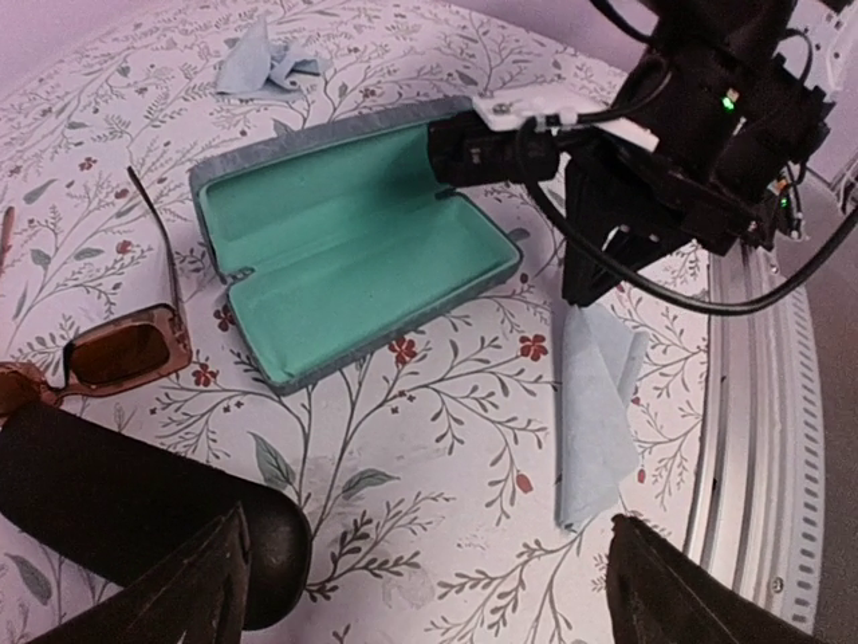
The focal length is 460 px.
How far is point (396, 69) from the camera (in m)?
0.398
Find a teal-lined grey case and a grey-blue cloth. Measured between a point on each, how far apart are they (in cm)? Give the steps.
Teal-lined grey case: pixel (341, 247), depth ≈ 25.1 cm
Grey-blue cloth: pixel (603, 352), depth ≈ 25.7 cm
Difference across the image ≈ 16.4 cm
Depth difference = 25.7 − 25.1 = 0.6 cm
Total distance = √(difference across the image² + depth difference²) = √(16.4² + 0.6²) = 16.4 cm
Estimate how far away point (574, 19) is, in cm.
50.6
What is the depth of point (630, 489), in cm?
21.4
